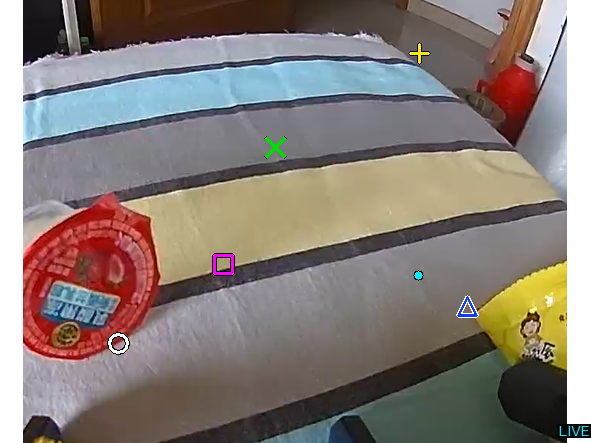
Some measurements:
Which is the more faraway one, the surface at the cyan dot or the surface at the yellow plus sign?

the surface at the yellow plus sign

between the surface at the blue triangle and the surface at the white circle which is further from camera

the surface at the blue triangle

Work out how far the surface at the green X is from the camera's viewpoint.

20.8 cm

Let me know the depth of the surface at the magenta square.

15.4 cm

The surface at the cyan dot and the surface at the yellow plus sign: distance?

189.4 cm

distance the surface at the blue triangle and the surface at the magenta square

9.0 cm

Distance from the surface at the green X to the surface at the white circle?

11.7 cm

